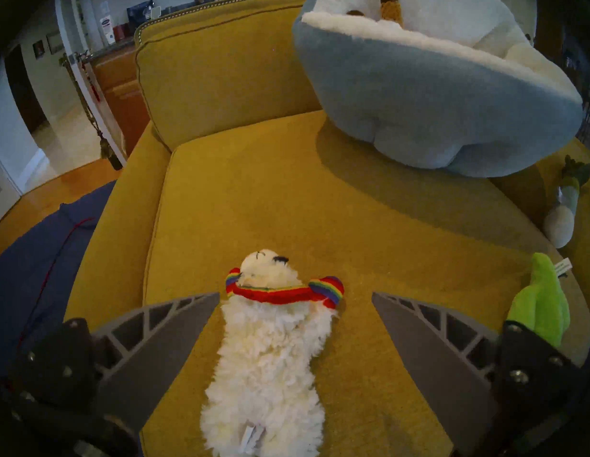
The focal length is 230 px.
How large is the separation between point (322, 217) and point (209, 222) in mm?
156

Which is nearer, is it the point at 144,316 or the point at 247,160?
the point at 144,316

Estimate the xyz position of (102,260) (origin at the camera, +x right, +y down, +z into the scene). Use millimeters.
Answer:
(-313, 51, 337)

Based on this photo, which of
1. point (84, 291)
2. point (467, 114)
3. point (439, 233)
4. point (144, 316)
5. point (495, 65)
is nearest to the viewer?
point (144, 316)

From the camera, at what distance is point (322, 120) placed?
0.470m

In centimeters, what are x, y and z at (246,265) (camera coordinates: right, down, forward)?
(-4.0, 3.1, 19.2)

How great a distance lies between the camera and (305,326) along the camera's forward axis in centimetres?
17.4

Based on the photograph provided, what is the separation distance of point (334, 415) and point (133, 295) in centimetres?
30.2

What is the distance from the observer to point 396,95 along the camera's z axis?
0.236 m

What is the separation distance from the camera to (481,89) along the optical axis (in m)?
0.184

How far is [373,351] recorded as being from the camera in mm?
193

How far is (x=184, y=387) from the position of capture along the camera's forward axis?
186mm

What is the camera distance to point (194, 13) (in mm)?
574

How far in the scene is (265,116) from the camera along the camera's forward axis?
55.9 cm

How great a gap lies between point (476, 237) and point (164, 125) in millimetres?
694

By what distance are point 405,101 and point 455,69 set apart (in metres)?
0.061

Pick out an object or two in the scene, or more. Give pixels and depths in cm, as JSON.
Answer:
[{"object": "lamb", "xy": [267, 352], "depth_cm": 15.0}]

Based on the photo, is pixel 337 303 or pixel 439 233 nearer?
pixel 337 303
